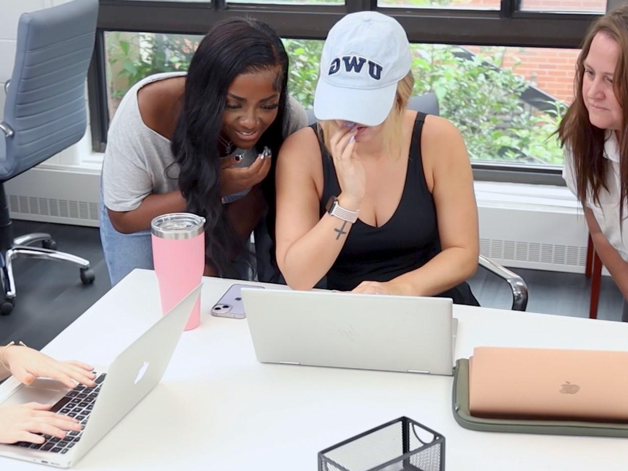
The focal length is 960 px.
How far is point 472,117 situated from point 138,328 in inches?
95.3

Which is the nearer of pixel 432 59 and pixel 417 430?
pixel 417 430

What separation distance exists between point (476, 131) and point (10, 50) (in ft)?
6.39

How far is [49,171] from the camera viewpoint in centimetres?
415

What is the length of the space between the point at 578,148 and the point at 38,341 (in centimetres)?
193

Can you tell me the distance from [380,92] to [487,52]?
6.44ft

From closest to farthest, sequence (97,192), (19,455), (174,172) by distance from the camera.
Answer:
(19,455) → (174,172) → (97,192)

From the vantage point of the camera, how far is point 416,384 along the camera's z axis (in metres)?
1.60

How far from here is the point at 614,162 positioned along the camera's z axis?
6.69 feet

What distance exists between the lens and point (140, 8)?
393cm

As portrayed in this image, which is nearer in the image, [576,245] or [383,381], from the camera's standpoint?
[383,381]

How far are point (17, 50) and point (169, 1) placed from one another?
3.14 ft

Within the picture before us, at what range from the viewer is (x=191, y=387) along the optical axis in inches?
63.0

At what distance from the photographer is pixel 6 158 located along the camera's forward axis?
3.33 metres

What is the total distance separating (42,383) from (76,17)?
201 cm

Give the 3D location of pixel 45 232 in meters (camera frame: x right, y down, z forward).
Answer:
(-1.14, -0.01, 4.06)

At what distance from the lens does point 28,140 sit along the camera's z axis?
3336 millimetres

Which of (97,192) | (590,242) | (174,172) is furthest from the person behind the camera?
(97,192)

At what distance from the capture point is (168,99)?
7.25 feet

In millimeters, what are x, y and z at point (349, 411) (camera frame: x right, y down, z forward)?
(56, 278, 1523)

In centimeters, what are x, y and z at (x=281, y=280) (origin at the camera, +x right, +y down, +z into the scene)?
(-8, 11, 238)

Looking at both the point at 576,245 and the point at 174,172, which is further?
the point at 576,245

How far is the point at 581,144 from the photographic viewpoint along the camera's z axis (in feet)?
6.75
